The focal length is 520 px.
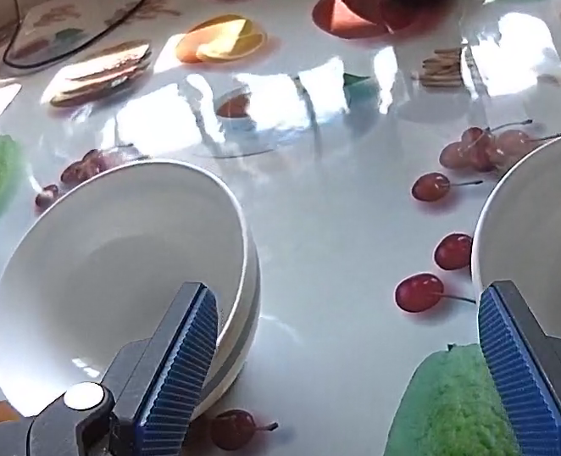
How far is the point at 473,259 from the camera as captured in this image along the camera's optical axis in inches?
5.98

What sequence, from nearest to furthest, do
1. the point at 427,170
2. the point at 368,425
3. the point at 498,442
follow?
the point at 498,442, the point at 368,425, the point at 427,170

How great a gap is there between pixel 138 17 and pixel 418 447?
428mm

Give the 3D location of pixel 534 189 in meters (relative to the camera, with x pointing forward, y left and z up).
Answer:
(0.166, -0.088, 0.012)

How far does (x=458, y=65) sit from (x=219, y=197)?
18.9 cm

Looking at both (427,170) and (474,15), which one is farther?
(474,15)

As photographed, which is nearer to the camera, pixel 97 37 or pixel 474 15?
pixel 474 15

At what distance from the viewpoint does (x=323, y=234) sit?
249 mm

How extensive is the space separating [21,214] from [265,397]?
216 millimetres

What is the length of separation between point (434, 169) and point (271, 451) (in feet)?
0.505

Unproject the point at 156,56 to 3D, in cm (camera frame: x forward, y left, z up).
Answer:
(39.2, 10.2, 13.3)

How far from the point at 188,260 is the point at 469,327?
0.114m

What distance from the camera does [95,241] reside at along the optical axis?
0.209 metres

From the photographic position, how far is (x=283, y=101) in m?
0.314

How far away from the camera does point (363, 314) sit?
21.8 centimetres

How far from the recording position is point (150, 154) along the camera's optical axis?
31.9 centimetres

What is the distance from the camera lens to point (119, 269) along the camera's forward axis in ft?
0.678

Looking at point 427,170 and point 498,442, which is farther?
point 427,170

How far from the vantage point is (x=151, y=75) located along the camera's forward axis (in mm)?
377

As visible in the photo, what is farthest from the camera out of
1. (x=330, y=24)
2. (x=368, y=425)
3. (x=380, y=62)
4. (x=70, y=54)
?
(x=70, y=54)

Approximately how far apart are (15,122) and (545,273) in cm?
40.5

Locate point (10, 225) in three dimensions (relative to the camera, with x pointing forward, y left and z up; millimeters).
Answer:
(320, 183, -3)

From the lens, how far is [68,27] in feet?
1.588
